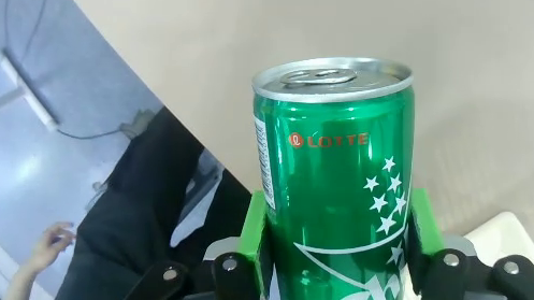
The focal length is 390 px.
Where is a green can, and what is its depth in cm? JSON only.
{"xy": [334, 117], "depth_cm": 10.4}
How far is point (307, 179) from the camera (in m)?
0.11
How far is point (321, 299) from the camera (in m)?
0.12
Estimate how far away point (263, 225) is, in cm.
12.6
